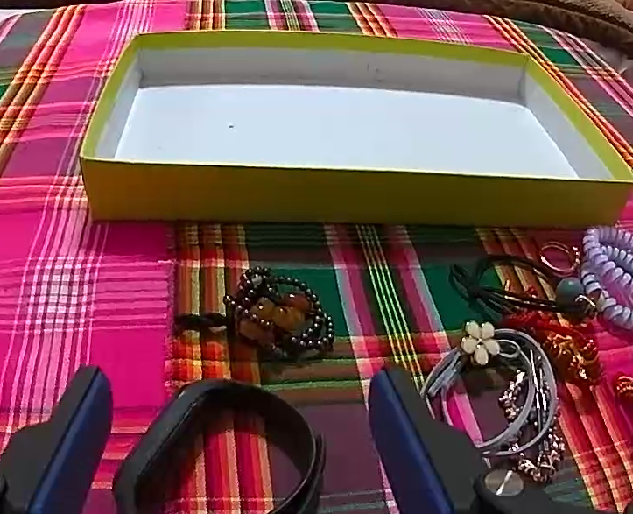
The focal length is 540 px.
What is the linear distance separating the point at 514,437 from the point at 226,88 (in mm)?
262

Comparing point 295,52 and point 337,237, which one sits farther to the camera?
point 295,52

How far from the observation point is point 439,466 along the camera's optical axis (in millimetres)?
85

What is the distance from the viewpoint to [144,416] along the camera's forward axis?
0.559 ft

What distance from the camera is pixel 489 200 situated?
0.805 feet

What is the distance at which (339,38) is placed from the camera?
0.34m

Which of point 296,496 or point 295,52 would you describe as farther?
point 295,52

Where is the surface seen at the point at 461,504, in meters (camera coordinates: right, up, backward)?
(0.024, -0.038, -0.076)

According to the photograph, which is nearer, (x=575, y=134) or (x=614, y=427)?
(x=614, y=427)

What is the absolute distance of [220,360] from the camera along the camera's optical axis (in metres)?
0.19

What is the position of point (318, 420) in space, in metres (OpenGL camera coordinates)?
(0.002, -0.056, -0.180)

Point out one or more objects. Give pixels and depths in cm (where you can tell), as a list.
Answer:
- yellow tray [361, 186]: 23.2 cm
- black band [221, 475]
- dark bead bracelet [282, 317]

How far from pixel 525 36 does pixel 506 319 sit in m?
0.37

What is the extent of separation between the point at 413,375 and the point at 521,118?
229mm

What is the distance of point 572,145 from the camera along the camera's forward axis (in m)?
0.31

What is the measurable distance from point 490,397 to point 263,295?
0.10 m

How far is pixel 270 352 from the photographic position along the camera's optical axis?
0.644 feet

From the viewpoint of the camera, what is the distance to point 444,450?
89 millimetres
